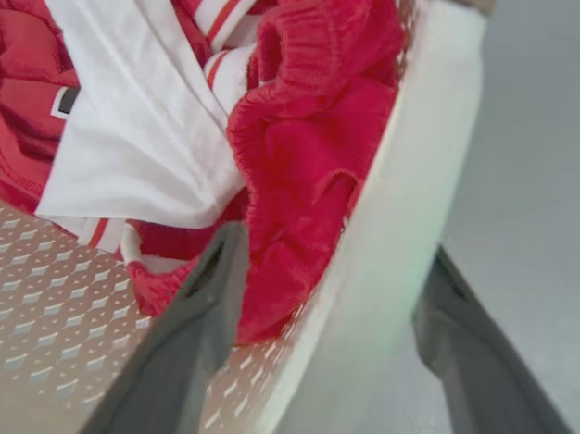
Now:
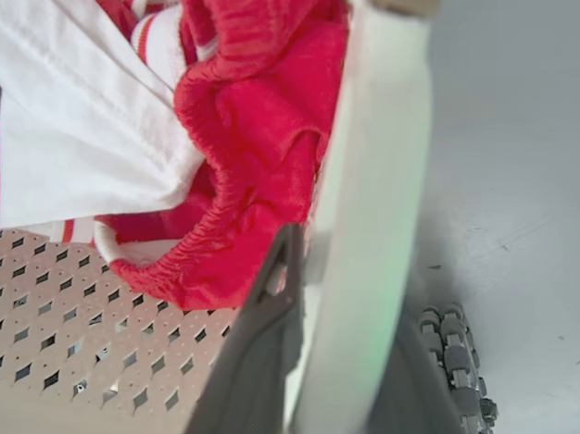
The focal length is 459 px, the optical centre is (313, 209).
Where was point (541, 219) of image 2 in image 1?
out of view
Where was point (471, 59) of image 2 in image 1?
[541, 344]
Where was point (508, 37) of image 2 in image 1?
out of view
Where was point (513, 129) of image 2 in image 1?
out of view
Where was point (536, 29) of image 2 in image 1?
out of view
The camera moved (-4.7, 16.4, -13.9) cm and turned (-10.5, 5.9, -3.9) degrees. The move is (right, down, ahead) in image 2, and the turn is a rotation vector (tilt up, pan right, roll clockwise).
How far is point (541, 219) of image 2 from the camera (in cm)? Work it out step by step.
In image 1: out of view, so can't triangulate
Depth by eye ≈ 43.0 cm
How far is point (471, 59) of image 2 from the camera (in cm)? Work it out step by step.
In image 1: (541, 344)
Lens distortion: small
Without the rotation = (541, 344) rotated by (10.5, -5.9, 3.9) degrees = (472, 265)
Shift in y = 265 - 59 = 206 px
Pixels from centre = 265 - 209 = 56 px
Depth = (focal length × move down - pixels from centre × move ahead) / shift = (459 × 16.4 - 56 × (-13.9)) / 206 = (7527.6 - (-778.4)) / 206 = 8306 / 206 = 40.3 cm
